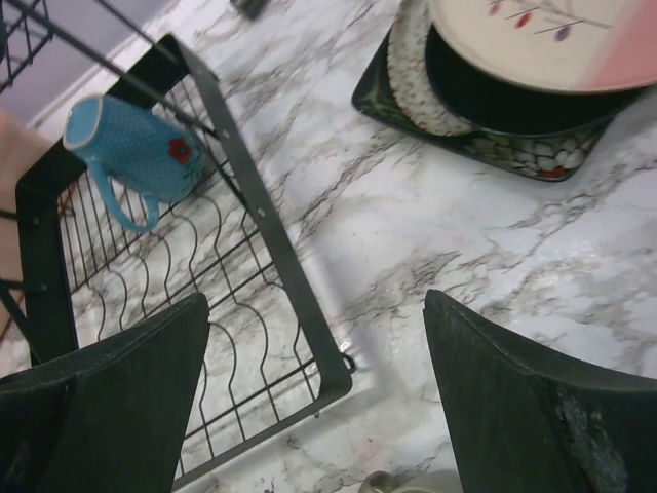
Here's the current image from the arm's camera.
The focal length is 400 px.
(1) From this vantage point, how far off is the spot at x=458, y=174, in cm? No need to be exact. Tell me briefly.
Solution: In this image, the depth of the spot at x=458, y=174 is roughly 32 centimeters.
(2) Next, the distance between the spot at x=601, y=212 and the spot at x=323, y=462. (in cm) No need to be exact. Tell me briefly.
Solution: Straight-line distance, the spot at x=601, y=212 to the spot at x=323, y=462: 27 centimeters.
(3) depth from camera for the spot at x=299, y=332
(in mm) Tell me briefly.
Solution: The spot at x=299, y=332 lies at roughly 349 millimeters from the camera.
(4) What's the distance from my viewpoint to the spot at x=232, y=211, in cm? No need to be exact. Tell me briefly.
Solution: The distance between the lens and the spot at x=232, y=211 is 42 centimeters.
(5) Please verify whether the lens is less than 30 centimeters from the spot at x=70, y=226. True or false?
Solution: False.
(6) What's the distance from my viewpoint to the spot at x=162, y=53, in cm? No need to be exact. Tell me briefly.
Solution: The spot at x=162, y=53 is at a depth of 43 centimeters.
